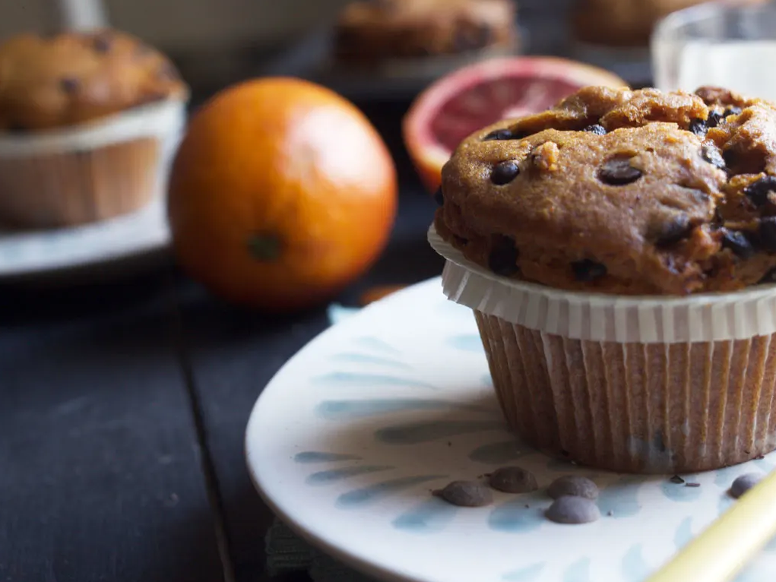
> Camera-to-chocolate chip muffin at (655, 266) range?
Approx. 26.3 cm.
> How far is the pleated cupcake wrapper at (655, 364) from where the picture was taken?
Approx. 27.6 cm.
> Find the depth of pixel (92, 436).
Approx. 34.3 cm.
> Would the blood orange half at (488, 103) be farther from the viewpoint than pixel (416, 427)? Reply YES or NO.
YES.
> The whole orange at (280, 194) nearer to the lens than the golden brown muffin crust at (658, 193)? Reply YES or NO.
NO.
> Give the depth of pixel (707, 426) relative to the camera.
Approx. 28.0 cm.
